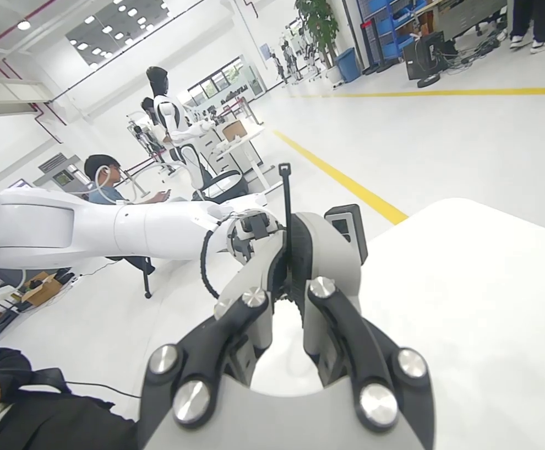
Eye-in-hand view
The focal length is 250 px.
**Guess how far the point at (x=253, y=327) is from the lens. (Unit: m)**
About 0.08 m

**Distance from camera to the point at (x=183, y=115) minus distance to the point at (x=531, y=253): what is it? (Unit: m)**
About 2.18 m

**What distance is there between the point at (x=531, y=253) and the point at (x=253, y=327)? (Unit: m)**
About 0.48 m

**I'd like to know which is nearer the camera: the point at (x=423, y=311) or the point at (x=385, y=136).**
The point at (x=423, y=311)

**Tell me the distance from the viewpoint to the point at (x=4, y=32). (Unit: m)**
About 4.55 m

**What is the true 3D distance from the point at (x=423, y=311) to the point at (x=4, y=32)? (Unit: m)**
About 7.27 m

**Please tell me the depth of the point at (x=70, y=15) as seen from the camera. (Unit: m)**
About 4.90 m

